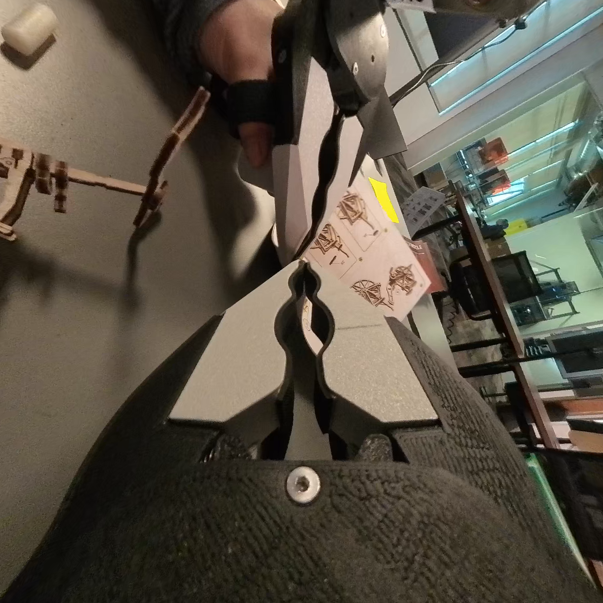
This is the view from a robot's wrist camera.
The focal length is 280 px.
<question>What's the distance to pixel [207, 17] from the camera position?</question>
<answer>0.16 meters</answer>
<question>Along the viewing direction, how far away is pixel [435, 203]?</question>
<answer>2.16 meters</answer>
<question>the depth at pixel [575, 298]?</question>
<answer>4.53 meters</answer>
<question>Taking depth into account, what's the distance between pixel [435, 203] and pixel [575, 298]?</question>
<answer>4.22 meters</answer>
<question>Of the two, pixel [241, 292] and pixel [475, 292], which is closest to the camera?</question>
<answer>pixel [241, 292]</answer>
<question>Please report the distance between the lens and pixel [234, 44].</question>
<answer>0.16 meters</answer>
